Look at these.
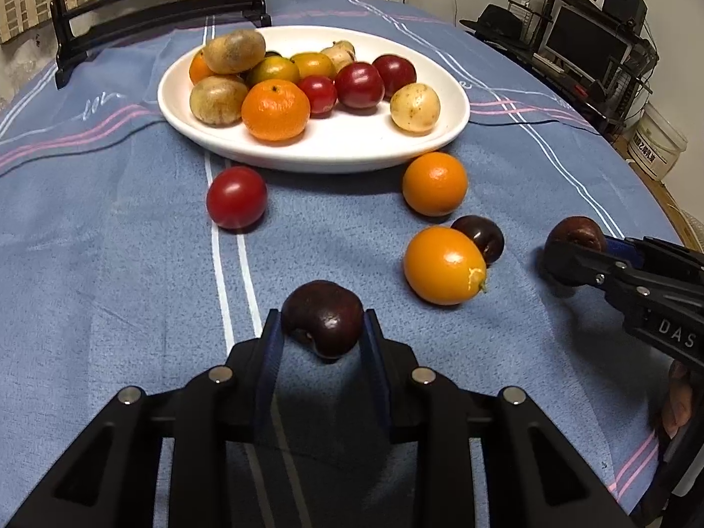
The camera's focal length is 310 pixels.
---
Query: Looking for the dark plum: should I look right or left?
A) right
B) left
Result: A) right
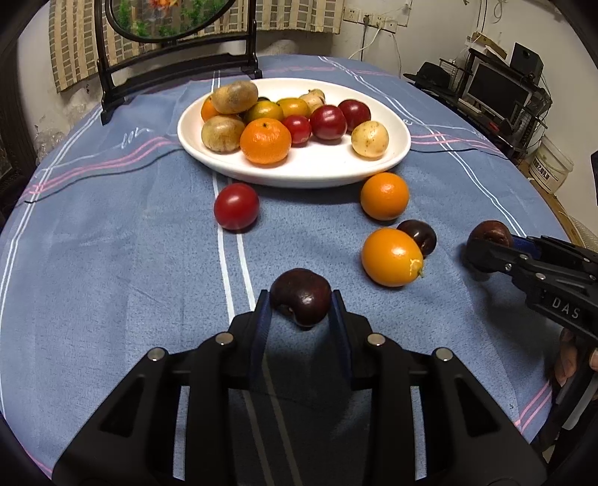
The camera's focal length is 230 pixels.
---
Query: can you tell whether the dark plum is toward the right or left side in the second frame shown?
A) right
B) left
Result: A) right
